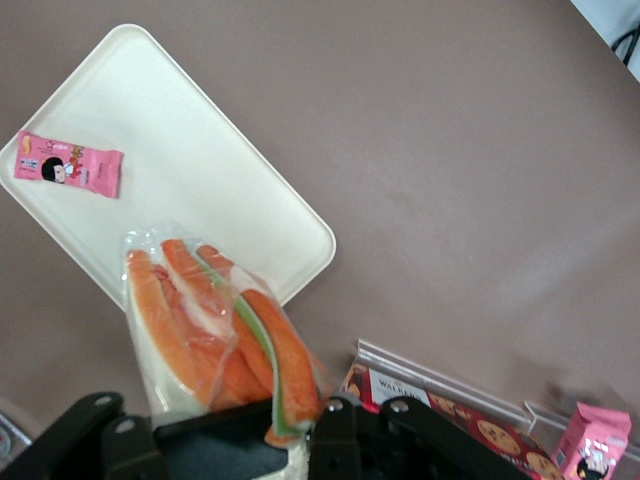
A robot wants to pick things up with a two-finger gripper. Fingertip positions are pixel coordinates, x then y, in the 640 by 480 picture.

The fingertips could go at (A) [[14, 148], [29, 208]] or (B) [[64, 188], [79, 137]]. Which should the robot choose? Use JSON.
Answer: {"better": "B", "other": "slips"}

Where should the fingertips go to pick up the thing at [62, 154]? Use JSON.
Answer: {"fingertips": [[69, 191], [77, 136]]}

